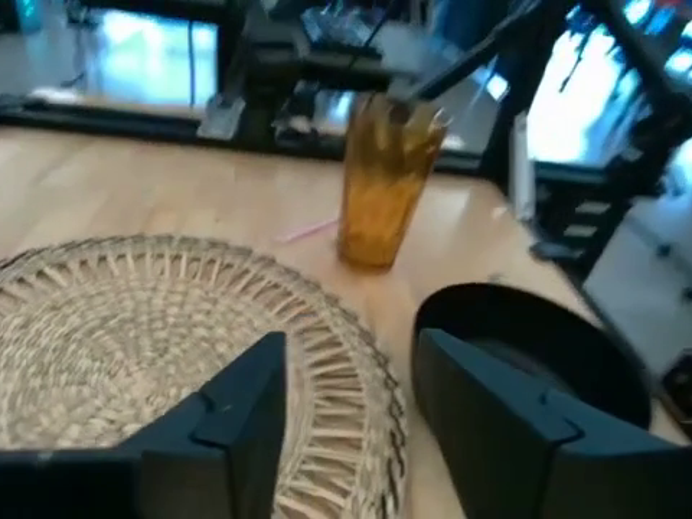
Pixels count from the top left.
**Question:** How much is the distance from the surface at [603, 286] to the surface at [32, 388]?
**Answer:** Approximately 2603 millimetres.

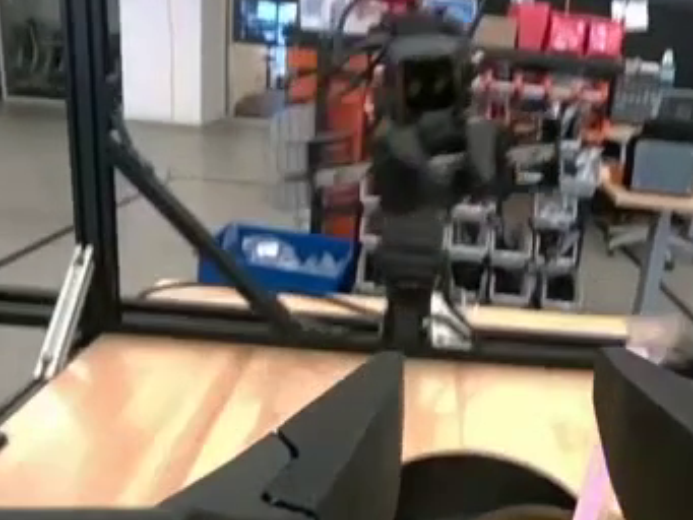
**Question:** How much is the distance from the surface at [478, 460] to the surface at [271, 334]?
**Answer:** Approximately 377 millimetres.

